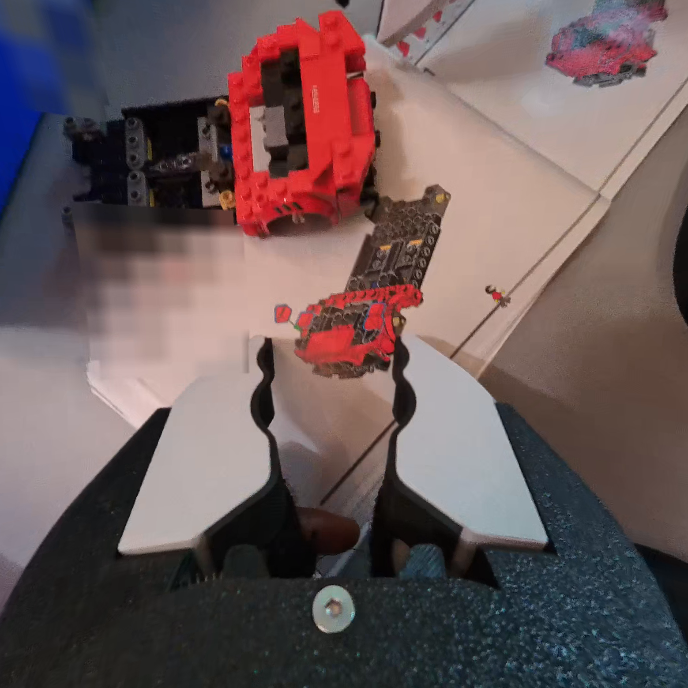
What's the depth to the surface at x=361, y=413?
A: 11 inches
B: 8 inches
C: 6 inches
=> C
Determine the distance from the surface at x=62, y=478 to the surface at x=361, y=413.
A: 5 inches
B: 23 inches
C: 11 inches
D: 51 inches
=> A
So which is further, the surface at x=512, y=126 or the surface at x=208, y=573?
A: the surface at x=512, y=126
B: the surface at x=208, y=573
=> A
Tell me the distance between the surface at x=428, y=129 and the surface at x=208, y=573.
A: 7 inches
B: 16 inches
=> A
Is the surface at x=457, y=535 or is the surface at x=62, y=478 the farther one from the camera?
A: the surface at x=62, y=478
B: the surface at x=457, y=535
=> A
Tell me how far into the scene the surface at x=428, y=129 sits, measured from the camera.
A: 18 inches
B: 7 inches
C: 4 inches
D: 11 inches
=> B
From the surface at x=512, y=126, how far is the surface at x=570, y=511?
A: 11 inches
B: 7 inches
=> B
